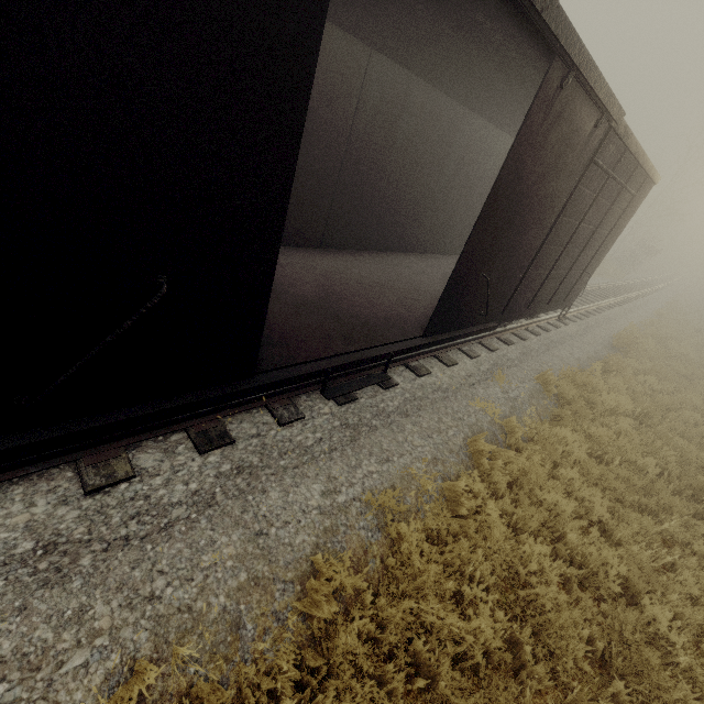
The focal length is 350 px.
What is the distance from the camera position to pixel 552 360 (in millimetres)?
10102

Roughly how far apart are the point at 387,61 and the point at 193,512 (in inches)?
289

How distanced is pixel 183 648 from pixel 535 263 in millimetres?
7183

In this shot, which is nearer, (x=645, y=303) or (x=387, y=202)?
(x=387, y=202)

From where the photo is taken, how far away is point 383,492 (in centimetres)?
437

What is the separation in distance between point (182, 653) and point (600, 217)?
381 inches

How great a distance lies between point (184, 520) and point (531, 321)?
11134 mm

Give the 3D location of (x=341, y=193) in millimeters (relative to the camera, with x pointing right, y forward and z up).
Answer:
(-206, 6934, 3131)

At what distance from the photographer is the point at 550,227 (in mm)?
6020

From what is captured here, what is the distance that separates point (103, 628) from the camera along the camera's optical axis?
2619 mm

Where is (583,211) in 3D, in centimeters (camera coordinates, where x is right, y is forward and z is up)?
(437, 665, 265)

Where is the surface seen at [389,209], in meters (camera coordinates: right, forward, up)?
(0.87, 8.07, 3.27)

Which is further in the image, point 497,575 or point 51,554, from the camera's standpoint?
point 497,575

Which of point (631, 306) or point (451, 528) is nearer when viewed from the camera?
point (451, 528)

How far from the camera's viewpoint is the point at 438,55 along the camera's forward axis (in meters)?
5.77

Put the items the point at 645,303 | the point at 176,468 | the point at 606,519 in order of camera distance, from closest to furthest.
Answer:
the point at 176,468
the point at 606,519
the point at 645,303

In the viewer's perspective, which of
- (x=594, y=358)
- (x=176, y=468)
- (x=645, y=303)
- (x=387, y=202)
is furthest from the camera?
(x=645, y=303)

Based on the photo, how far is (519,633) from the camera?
3834 millimetres

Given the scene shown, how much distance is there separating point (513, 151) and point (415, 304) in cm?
281

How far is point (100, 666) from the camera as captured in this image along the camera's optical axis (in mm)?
2475

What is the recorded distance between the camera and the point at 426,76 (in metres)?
6.52

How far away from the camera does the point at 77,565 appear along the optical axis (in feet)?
9.44

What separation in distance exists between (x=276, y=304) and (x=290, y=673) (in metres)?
3.77
